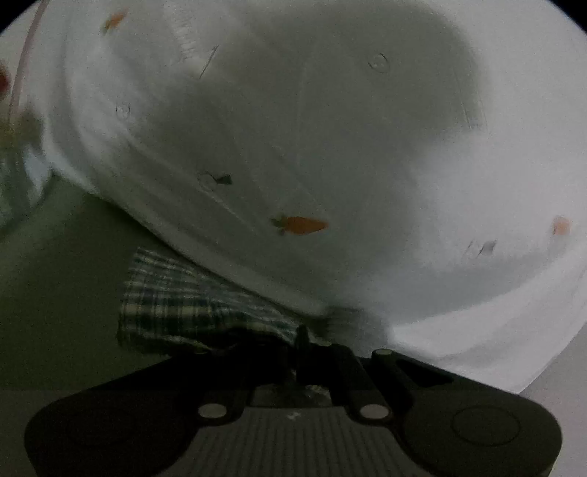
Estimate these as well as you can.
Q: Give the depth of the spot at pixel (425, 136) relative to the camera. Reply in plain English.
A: In camera coordinates, the spot at pixel (425, 136) has a depth of 0.283 meters.
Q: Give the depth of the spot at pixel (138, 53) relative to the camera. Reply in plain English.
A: In camera coordinates, the spot at pixel (138, 53) has a depth of 0.260 meters.
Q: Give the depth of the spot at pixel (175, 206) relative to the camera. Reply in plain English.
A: In camera coordinates, the spot at pixel (175, 206) has a depth of 0.375 meters.
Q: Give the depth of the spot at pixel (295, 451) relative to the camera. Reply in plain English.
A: In camera coordinates, the spot at pixel (295, 451) has a depth of 0.047 meters.
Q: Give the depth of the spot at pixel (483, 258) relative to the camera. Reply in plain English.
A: In camera coordinates, the spot at pixel (483, 258) has a depth of 0.377 meters.
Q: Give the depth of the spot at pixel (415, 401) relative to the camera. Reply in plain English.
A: In camera coordinates, the spot at pixel (415, 401) has a depth of 0.061 meters.
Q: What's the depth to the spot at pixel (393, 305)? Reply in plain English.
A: From where the picture was taken, the spot at pixel (393, 305) is about 0.451 meters away.
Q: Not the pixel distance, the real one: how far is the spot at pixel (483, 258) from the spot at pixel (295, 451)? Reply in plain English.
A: The spot at pixel (295, 451) lies at a distance from the spot at pixel (483, 258) of about 0.457 meters.
